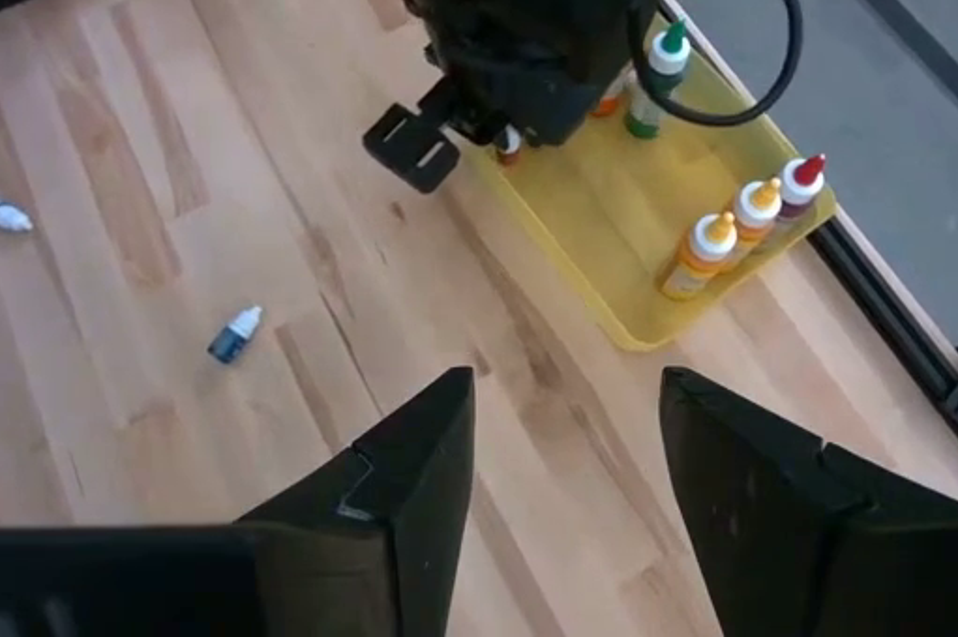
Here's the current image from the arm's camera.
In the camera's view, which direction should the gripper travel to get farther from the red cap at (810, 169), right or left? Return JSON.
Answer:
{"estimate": "left"}
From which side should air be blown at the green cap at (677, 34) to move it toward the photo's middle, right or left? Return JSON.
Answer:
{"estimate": "right"}
